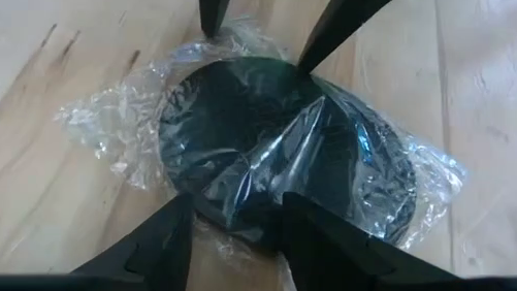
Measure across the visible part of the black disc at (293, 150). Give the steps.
Real size ~ 9.3 cm
Endpoints: (161, 153), (401, 148)
Size in the image = sqrt((401 - 161)**2 + (153 - 148)**2) = 240 px
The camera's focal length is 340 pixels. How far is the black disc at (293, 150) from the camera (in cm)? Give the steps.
Depth = focal length * real size / size in the image = 340 * 9.3 / 240 = 13.2 cm
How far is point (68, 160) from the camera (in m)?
0.114
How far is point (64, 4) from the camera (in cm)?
14.1
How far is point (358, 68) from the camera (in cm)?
15.2
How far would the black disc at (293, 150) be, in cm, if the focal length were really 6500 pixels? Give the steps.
Depth = focal length * real size / size in the image = 6500 * 9.3 / 240 = 251.9 cm
